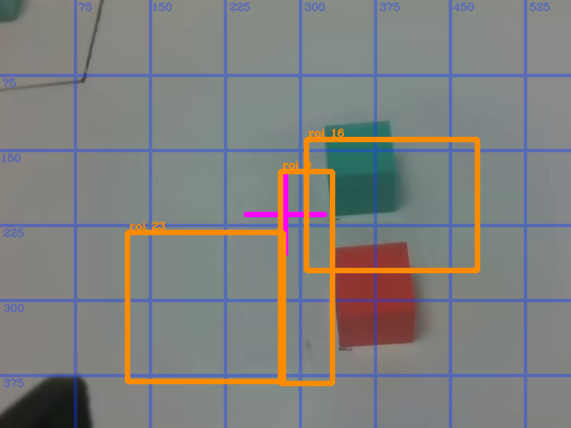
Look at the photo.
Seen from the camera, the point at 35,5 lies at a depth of 0.562 m.
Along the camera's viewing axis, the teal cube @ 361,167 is 0.374 m out.
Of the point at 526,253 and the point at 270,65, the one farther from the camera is the point at 270,65.
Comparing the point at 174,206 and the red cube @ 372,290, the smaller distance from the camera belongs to the red cube @ 372,290.
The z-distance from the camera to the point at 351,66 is 0.489 m.
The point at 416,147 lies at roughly 0.436 m from the camera.
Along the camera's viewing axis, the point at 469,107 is 0.451 m out.
